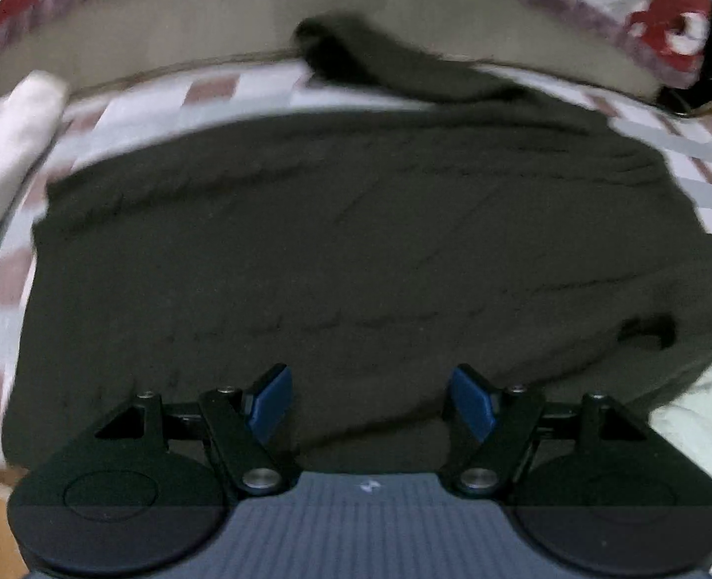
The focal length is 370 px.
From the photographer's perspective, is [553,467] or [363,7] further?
[363,7]

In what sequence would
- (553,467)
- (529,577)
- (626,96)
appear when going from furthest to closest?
(626,96), (553,467), (529,577)

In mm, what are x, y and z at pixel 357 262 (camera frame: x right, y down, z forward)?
(1, -19, 270)

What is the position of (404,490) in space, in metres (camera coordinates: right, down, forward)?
(0.008, 0.035, 0.058)

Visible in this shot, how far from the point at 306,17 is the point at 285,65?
0.08 m

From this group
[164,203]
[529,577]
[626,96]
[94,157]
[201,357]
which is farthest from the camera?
[626,96]

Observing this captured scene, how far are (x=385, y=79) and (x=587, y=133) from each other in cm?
26.0

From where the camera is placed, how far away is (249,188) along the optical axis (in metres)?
0.30

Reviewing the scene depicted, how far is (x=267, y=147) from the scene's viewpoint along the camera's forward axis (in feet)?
1.07

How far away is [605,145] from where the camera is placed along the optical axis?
364mm

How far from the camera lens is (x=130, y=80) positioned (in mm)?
456

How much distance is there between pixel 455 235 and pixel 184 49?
49.5cm

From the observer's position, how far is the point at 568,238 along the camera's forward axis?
29.0cm

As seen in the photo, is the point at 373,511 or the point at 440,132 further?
the point at 440,132

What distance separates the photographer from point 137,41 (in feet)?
1.31

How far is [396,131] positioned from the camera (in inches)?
13.51

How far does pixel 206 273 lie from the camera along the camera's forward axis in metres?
0.26

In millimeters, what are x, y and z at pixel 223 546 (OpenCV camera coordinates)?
(-21, 40, 45)

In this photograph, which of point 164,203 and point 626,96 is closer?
point 164,203

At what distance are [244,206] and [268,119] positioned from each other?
4.50 inches

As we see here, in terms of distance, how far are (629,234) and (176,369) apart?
416 mm

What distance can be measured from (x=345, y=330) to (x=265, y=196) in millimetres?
135

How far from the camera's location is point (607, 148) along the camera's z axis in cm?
36.2
